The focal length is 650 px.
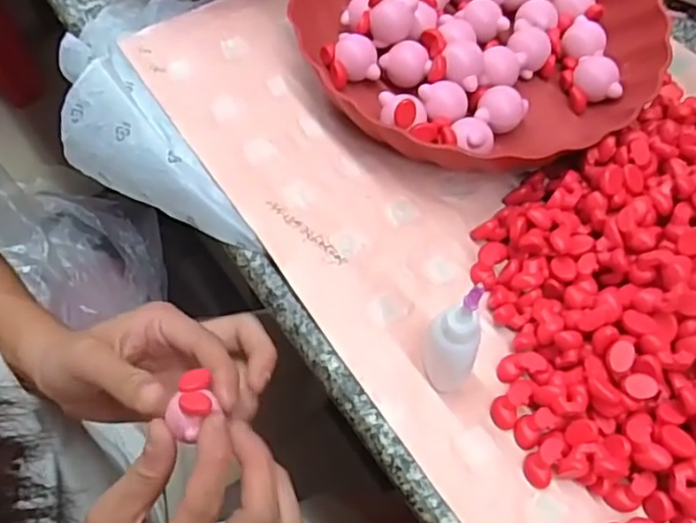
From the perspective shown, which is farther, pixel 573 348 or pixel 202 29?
pixel 202 29

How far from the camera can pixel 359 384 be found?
34.8 centimetres

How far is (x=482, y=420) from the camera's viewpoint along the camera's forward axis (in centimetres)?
34.1

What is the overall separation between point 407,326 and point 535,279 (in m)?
0.077

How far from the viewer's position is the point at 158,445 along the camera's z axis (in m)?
0.329

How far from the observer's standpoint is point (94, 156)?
1.362 feet

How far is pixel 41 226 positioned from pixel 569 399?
2.761 feet

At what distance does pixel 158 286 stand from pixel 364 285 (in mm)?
678

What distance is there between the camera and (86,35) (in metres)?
0.456

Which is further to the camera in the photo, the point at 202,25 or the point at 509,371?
the point at 202,25

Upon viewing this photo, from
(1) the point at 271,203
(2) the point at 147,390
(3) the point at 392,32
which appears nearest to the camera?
(2) the point at 147,390

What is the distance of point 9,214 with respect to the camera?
92.4 centimetres

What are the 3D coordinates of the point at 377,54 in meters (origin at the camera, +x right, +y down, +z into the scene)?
(0.020, -0.138, 0.437)

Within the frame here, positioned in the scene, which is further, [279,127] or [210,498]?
[279,127]

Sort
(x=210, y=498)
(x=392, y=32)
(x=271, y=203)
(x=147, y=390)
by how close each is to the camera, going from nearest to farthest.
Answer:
(x=210, y=498), (x=147, y=390), (x=271, y=203), (x=392, y=32)

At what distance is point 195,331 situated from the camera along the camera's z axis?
372 mm

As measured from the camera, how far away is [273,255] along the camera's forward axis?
375 mm

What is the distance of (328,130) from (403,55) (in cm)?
7.0

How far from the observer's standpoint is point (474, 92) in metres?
0.429

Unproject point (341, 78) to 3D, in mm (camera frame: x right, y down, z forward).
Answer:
(-4, -121, 433)

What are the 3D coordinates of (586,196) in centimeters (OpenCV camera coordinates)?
(13.7, -3.7, 37.2)

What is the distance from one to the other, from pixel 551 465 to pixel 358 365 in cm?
11.1

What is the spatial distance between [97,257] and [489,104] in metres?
0.763
